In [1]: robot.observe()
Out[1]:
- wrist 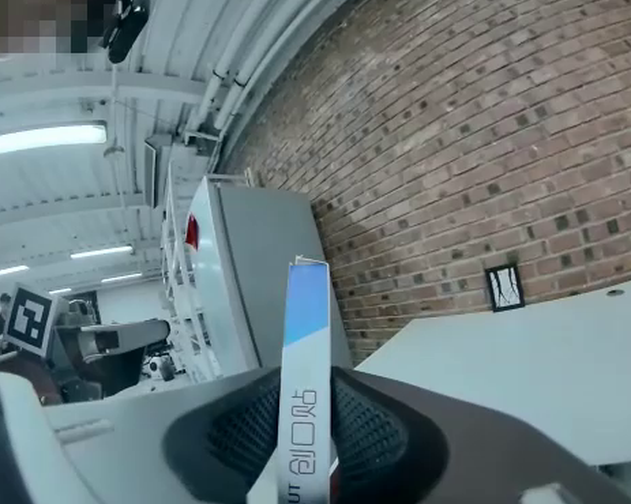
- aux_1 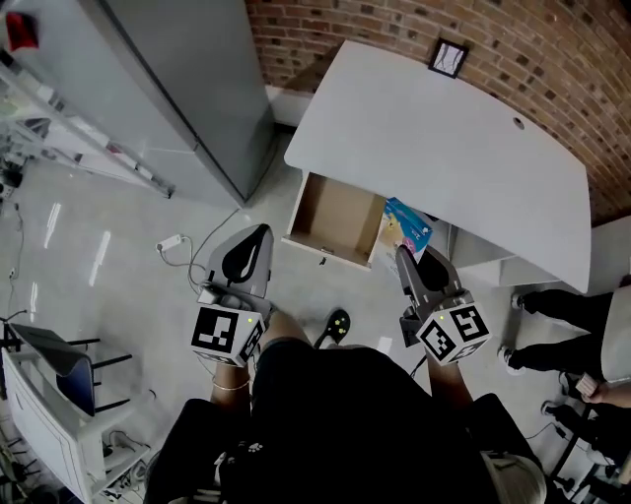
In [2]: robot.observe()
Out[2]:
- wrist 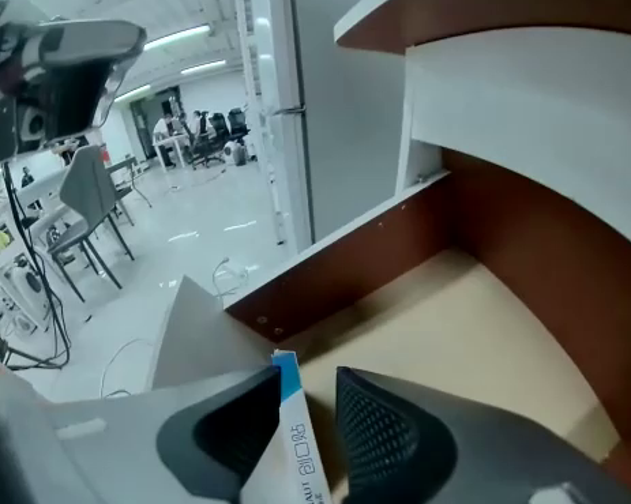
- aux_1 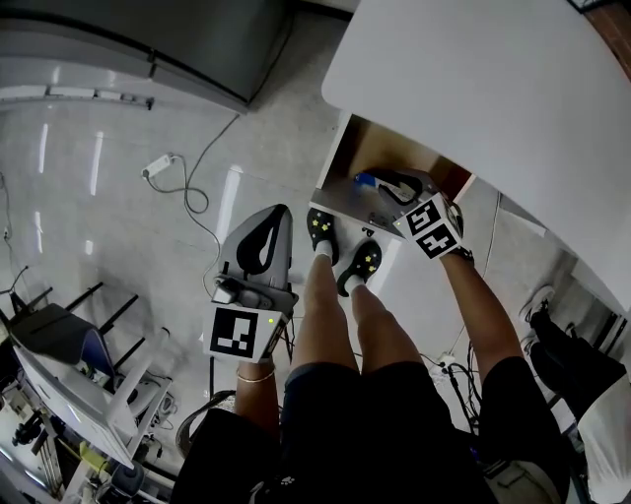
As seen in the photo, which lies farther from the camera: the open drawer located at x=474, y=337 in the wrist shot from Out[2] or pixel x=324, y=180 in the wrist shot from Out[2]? Out of the open drawer located at x=474, y=337 in the wrist shot from Out[2] and pixel x=324, y=180 in the wrist shot from Out[2], the one further from the camera is pixel x=324, y=180 in the wrist shot from Out[2].
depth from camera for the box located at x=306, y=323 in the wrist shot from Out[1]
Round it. From the look of it, the box located at x=306, y=323 in the wrist shot from Out[1] is 10 centimeters from the camera.
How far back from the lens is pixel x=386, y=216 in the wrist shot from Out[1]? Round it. The z-distance from the camera to pixel x=386, y=216 in the wrist shot from Out[1] is 88 centimeters.
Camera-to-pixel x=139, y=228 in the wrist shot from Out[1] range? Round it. Pixel x=139, y=228 in the wrist shot from Out[1] appears at a camera distance of 338 centimeters.
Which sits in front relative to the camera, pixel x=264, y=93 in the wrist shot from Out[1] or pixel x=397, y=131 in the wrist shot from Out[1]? Of pixel x=264, y=93 in the wrist shot from Out[1] and pixel x=397, y=131 in the wrist shot from Out[1], the camera is closer to pixel x=397, y=131 in the wrist shot from Out[1].
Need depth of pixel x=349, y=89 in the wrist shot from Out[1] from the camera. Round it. The distance from the camera to pixel x=349, y=89 in the wrist shot from Out[1] comes out to 92 centimeters.
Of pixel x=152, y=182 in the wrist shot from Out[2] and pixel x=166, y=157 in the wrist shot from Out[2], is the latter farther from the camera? yes
